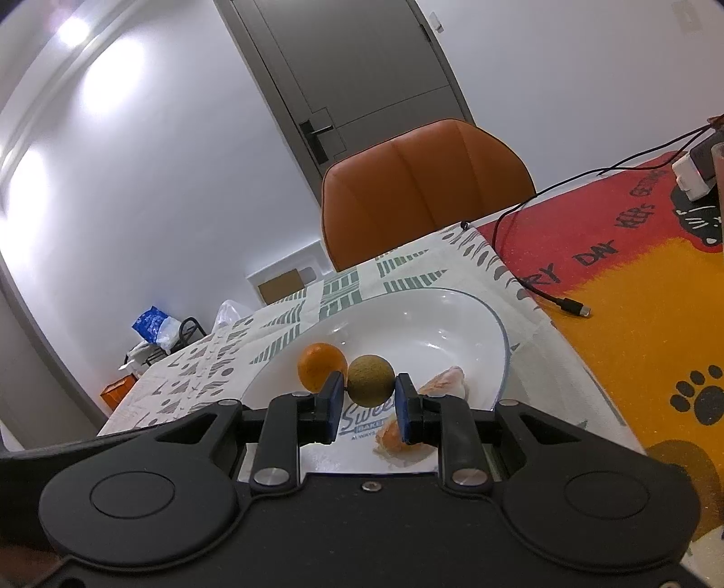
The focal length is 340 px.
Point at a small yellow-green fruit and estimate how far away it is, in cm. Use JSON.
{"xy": [370, 376], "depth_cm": 12.9}
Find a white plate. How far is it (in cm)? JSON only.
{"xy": [426, 331], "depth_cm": 26.3}
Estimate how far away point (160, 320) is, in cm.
177.2
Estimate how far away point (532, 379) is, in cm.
18.8
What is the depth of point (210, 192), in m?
1.57
